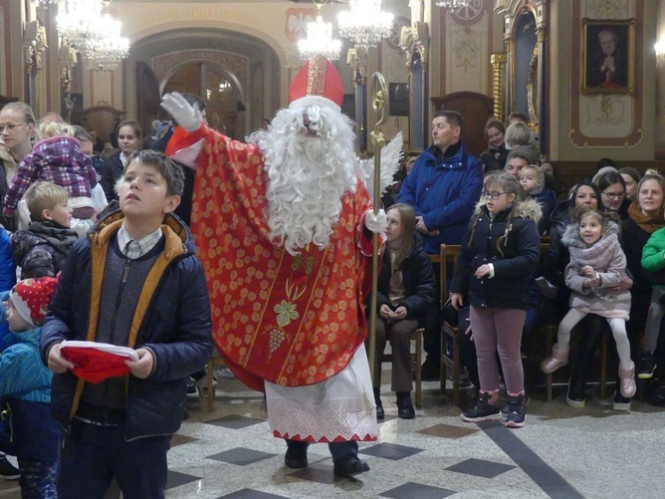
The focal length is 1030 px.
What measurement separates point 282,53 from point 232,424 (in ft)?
60.6

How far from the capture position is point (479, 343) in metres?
5.94

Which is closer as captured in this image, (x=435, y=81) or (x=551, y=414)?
(x=551, y=414)

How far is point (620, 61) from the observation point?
11686 millimetres

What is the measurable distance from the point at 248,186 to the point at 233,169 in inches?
4.1

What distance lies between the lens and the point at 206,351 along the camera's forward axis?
10.1 feet

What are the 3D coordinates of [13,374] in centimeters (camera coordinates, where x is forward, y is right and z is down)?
(389, -120, 47)

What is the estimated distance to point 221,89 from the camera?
1222 inches

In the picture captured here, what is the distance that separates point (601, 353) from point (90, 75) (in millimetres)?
18885

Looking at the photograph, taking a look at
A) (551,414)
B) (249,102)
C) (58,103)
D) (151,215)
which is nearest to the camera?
(151,215)

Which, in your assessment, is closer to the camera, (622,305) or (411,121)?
(622,305)

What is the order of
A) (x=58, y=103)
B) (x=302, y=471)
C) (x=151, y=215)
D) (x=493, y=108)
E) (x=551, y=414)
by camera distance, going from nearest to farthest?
(x=151, y=215) → (x=302, y=471) → (x=551, y=414) → (x=493, y=108) → (x=58, y=103)

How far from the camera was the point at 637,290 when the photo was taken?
650 cm

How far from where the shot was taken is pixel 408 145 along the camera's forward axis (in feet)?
60.6

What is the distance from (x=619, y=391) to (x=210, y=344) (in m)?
3.79

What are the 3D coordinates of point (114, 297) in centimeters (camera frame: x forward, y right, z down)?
(306, -64, 14)

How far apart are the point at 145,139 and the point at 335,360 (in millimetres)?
3643

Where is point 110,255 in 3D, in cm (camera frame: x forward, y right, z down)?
(310, -67, 2)

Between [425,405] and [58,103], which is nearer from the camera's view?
[425,405]

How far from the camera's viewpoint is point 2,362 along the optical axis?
153 inches

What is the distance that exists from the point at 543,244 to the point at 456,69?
383 inches

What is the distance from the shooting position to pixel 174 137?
15.8 feet

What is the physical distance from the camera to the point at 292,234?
15.5ft
